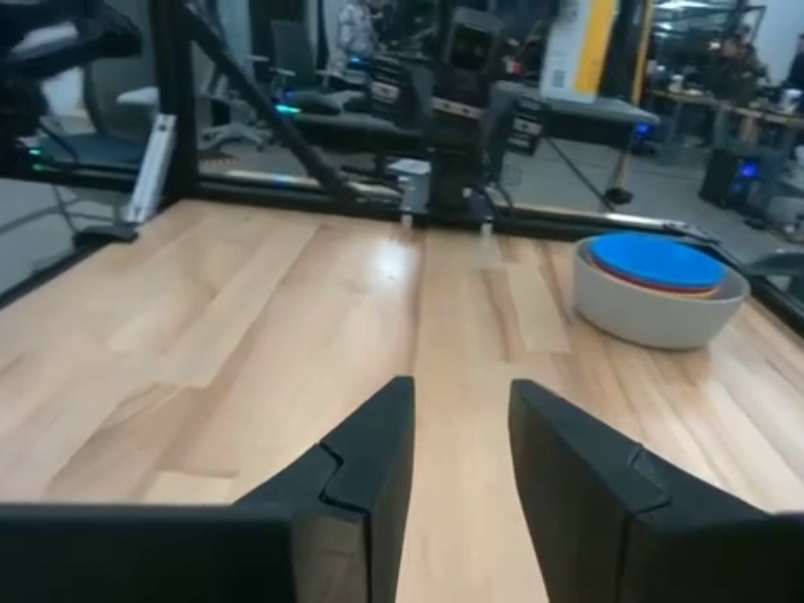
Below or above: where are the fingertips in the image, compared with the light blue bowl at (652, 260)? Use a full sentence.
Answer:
The fingertips appear below the light blue bowl at (652, 260) in the image.
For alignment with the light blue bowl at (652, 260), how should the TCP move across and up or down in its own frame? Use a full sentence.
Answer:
It's 203 millimeters right and 82 millimeters down in the gripper's frame.
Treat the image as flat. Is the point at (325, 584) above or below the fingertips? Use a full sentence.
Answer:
The point at (325, 584) appears below the fingertips in the image.
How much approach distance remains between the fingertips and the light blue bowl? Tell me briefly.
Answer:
It's 390 millimeters.
